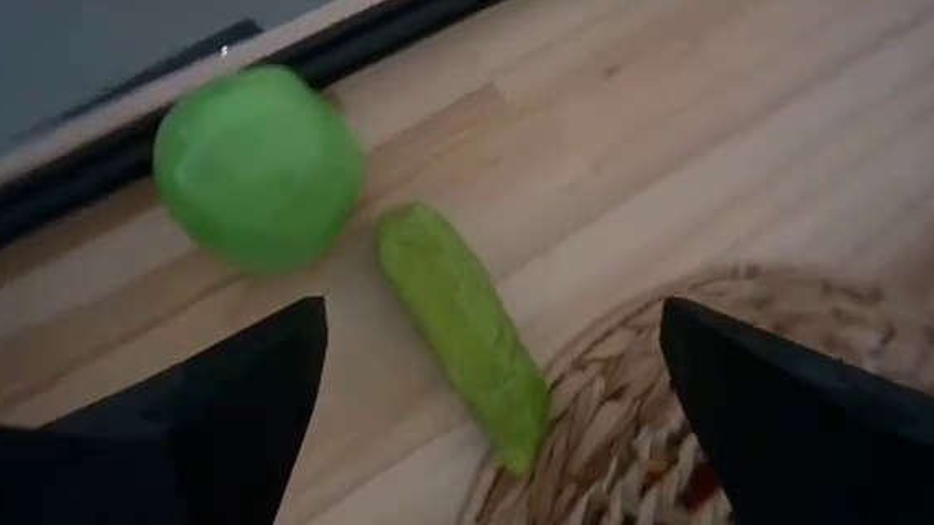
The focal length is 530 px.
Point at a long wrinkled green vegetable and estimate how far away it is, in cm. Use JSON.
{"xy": [430, 264], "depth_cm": 23.4}
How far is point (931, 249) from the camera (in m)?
0.313
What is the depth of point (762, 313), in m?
0.274
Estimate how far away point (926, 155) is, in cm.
32.4
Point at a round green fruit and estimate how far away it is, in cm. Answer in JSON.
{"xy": [258, 157], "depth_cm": 19.3}
